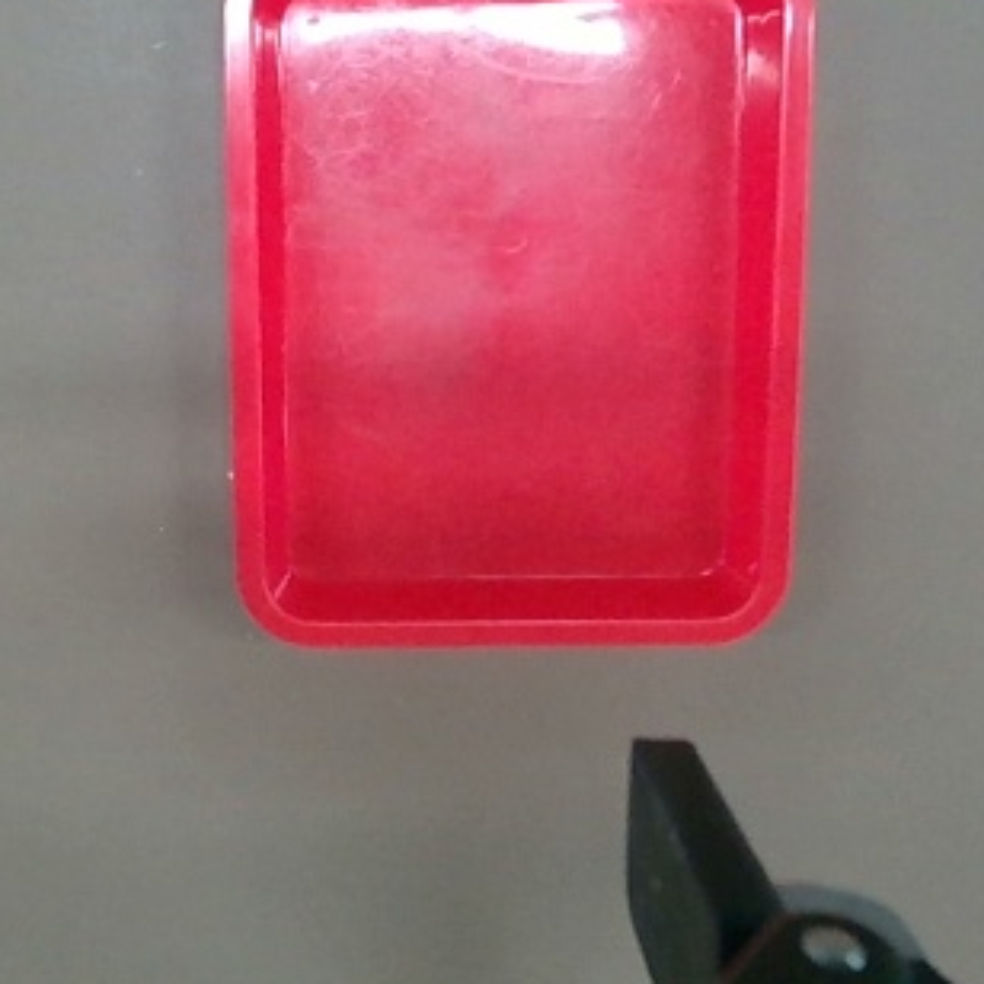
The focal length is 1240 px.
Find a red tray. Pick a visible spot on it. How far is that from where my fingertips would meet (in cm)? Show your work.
Where the fingertips would meet: at (277, 764), depth ≈ 16.4 cm
Red tray: at (519, 151), depth ≈ 58.9 cm
Ahead = object depth − fingertip depth = 58.9 − 16.4 = 42.5 cm
Right of the fingertips ≈ 8.7 cm
Down from the fingertips ≈ -13.7 cm
Total distance = √(ahead² + right² + down²) = √(42.5² + 8.7² + (-13.7)²) = 45.5 cm
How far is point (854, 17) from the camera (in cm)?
57.9
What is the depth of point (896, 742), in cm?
63.2
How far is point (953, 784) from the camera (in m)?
0.64
